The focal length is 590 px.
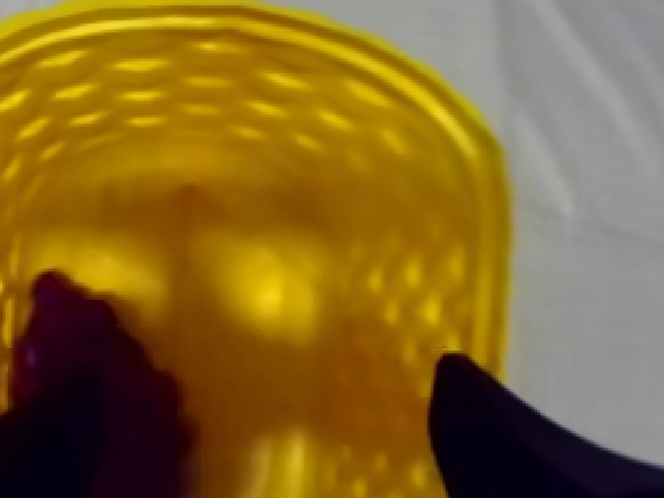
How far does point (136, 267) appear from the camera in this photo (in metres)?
0.227

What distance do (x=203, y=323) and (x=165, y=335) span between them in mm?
16

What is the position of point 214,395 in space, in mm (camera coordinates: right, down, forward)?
(-48, 60, 232)

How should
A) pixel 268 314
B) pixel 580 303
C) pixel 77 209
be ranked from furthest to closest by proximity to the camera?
pixel 580 303 > pixel 268 314 > pixel 77 209

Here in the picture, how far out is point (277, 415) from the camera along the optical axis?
9.34 inches

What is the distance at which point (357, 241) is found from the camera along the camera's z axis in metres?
0.228

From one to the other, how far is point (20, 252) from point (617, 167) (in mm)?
314

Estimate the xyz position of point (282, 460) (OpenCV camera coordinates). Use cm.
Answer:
(-2.0, 8.9, 23.5)

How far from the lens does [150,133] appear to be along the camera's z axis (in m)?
0.204

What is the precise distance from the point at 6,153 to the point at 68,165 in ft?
0.107

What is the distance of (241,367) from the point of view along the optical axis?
237 mm

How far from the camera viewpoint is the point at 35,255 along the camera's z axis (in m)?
0.205

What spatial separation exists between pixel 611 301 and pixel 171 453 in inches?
9.60

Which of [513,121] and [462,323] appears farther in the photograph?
[513,121]

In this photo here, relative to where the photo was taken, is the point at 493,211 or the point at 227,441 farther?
the point at 227,441

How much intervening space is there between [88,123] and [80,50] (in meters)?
0.038

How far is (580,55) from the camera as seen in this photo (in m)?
0.320

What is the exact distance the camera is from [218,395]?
0.233 metres

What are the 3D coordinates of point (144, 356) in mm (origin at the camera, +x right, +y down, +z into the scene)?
(-75, 43, 225)

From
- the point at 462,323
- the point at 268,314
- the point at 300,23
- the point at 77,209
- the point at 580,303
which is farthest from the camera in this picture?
the point at 580,303

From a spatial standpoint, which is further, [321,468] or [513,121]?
[513,121]

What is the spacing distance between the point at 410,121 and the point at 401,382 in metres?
0.093

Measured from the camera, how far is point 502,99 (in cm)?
29.9
